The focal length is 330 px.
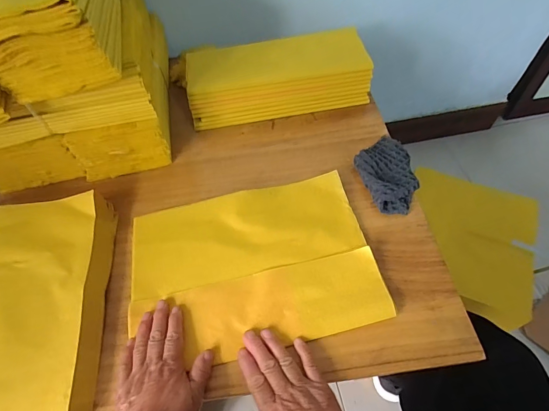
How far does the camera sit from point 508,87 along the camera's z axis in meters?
1.008

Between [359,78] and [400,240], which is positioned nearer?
[400,240]

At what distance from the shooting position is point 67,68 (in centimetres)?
39.6

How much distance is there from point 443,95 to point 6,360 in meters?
1.143

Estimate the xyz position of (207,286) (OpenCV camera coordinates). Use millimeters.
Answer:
(-87, 106, 433)

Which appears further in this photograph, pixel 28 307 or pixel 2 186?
pixel 2 186

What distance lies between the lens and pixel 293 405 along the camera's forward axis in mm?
337

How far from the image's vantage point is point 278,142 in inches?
22.67

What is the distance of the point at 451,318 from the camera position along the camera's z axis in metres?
0.401

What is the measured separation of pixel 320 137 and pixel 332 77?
113 mm

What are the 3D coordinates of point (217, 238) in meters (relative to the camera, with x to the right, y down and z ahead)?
(-0.080, 0.047, 0.472)

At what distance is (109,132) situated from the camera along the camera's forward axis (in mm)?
498

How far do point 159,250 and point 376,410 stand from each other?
0.611m

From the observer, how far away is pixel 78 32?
362 mm

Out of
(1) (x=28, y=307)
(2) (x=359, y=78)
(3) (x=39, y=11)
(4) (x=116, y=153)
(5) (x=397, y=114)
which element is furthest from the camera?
(5) (x=397, y=114)

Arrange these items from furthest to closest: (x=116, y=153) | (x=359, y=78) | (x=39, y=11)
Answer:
(x=359, y=78), (x=116, y=153), (x=39, y=11)

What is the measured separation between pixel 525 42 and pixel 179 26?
88.7 centimetres

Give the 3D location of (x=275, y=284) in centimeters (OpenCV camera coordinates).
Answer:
(0.1, 10.2, 43.1)

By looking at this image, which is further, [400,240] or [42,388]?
[400,240]

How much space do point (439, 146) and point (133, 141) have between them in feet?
3.354

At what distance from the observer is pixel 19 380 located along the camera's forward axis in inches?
14.27

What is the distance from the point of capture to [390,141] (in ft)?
1.815

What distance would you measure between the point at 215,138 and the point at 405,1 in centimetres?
59.3
